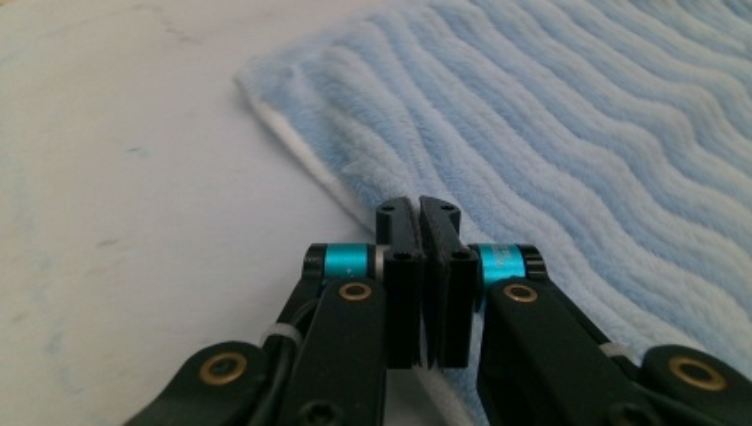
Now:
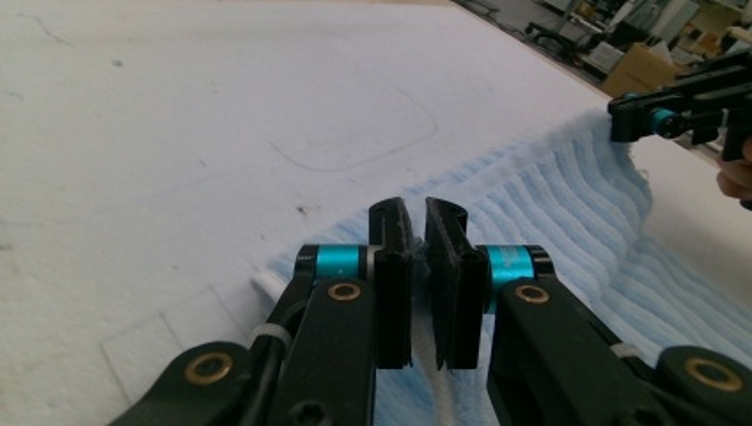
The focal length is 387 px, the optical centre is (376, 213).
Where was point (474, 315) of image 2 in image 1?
on the gripper
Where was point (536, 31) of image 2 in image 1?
out of view
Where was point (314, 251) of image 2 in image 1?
on the gripper
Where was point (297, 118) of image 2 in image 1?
[531, 118]
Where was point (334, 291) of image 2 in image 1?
on the gripper
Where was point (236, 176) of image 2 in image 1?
hidden
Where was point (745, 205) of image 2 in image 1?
out of view
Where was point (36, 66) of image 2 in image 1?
[161, 90]
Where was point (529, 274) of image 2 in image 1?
on the gripper
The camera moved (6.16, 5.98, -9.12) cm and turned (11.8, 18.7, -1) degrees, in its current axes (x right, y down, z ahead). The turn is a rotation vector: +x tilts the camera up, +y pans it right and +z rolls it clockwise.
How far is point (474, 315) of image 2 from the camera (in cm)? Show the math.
Match in image 1: it moves with the camera, so can't triangulate
Estimated depth: about 8.1 cm
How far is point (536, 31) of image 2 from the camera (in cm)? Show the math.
Match in image 1: out of view, so can't triangulate
Estimated depth: about 305.2 cm
